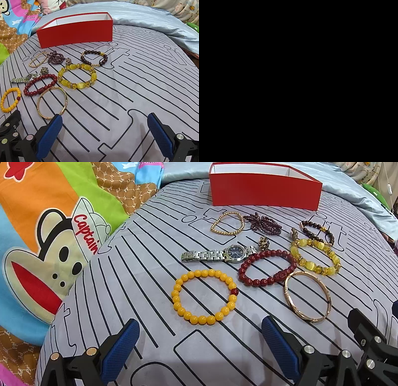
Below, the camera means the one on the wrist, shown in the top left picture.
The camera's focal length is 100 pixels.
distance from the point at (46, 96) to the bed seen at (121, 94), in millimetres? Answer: The distance separating the point at (46, 96) and the bed seen at (121, 94) is roughly 128 millimetres.
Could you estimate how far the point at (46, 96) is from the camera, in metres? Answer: Along the camera's viewing axis, the point at (46, 96) is 0.165 metres out.
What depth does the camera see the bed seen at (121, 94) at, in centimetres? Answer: The estimated depth of the bed seen at (121, 94) from the camera is 16.2 centimetres.
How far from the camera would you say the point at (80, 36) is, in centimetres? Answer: Measured from the camera, the point at (80, 36) is 27.9 centimetres away.
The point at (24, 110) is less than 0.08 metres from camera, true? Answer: no
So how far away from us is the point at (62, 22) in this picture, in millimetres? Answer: From the viewpoint of this photo, the point at (62, 22) is 397 millimetres away.
